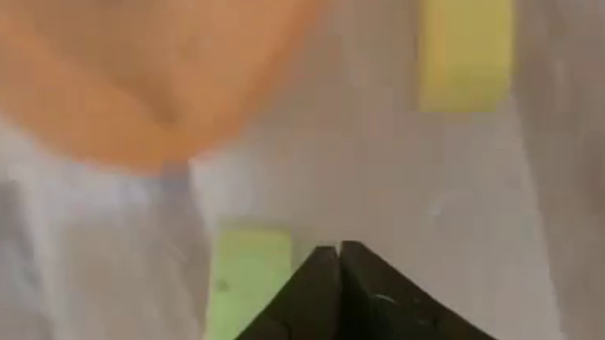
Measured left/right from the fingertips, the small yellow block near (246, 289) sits 22 millimetres to the left.
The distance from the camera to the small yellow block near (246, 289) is 125 millimetres.
